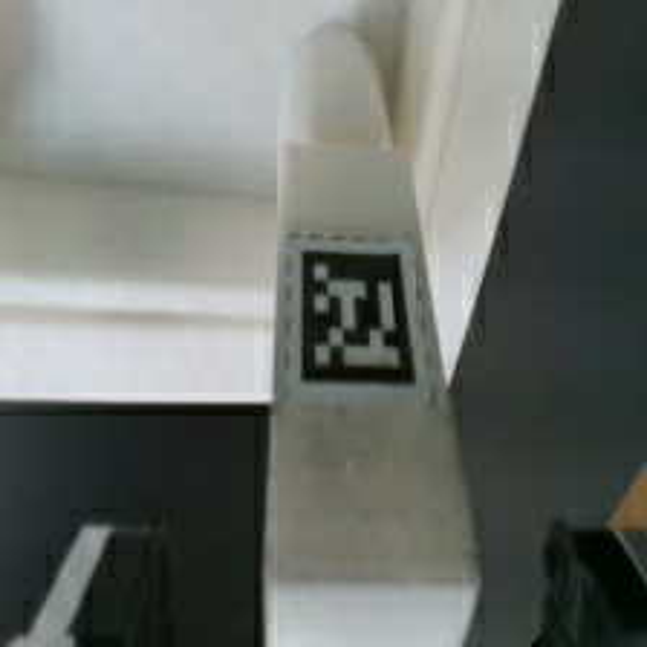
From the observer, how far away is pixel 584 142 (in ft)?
0.52

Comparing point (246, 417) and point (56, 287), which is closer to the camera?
point (56, 287)

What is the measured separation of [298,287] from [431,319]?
0.084 feet

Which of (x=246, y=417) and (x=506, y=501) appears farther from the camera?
(x=506, y=501)

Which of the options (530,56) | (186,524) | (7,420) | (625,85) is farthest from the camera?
(186,524)

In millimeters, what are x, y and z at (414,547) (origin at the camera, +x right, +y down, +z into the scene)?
(13, 19, 66)

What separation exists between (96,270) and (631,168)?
0.18m

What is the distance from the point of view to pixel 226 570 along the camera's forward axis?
0.835ft

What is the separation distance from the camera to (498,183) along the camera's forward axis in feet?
0.41

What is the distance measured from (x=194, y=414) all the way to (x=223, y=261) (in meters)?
0.07

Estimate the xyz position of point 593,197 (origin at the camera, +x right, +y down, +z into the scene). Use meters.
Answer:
(0.097, -0.025, 0.168)

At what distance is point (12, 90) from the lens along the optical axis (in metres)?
0.13

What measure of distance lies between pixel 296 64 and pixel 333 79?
0.044ft

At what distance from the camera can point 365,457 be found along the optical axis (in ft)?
0.24

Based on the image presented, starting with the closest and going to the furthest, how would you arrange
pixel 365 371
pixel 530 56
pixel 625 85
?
pixel 365 371 → pixel 530 56 → pixel 625 85

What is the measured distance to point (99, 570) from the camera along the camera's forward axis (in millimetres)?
72

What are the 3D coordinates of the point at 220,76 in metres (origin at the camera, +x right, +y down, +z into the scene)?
(-0.031, -0.039, 0.132)

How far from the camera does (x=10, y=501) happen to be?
21.1 centimetres

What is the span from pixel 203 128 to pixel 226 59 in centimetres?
1.5

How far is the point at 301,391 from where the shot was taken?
3.05 inches

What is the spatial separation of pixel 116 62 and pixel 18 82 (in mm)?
28

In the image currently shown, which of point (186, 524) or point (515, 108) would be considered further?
point (186, 524)

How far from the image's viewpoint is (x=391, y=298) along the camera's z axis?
0.09 meters
